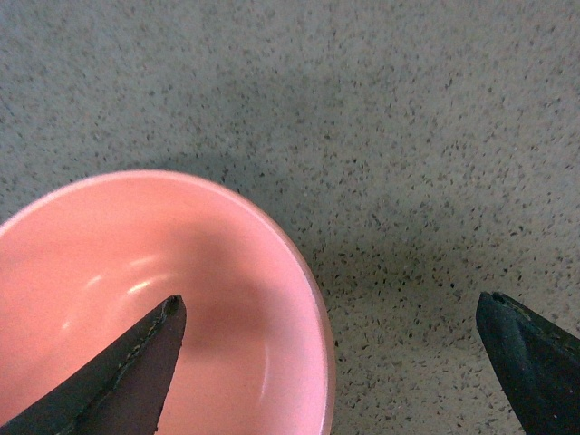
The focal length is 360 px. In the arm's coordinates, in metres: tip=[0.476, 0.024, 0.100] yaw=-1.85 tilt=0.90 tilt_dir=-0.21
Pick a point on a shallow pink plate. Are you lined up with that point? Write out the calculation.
Shallow pink plate: pixel (111, 244)
Going straight down, the gripper lands at: (318, 305)
Error right in the image ≈ -0.088 m
Error up in the image ≈ 0.030 m
Image right, in the arm's axes = (cos(yaw), sin(yaw)) = (cos(-1.85), sin(-1.85)) = (-0.276, -0.961)
Image up, in the arm's axes = (-sin(yaw), cos(yaw)) = (0.961, -0.276)
Move = error right × image right + error up × image up = -0.088 × (-0.276, -0.961) + 0.030 × (0.961, -0.276) = (0.053, 0.076) m
Goal = tip + move = (0.476, 0.024) + (0.053, 0.076) = (0.529, 0.100) m
Distance to move = √(0.053² + 0.076²) = 0.093 m
Lined up (within 0.02 m)? 0.093 ≥ 0.02, so no
